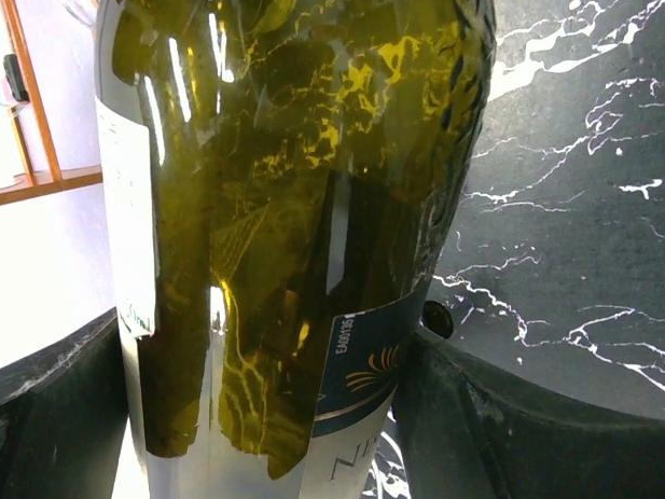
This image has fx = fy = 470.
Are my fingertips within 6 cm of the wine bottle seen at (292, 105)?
nope

